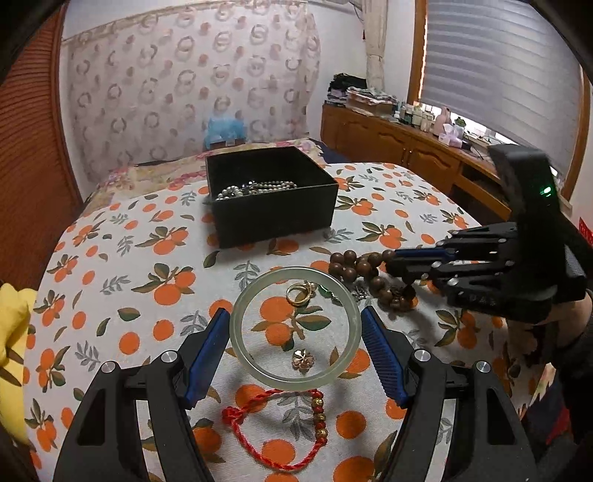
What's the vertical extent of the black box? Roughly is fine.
Approx. 0.06 m.
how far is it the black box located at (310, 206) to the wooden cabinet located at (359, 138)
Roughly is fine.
Approx. 1.79 m.
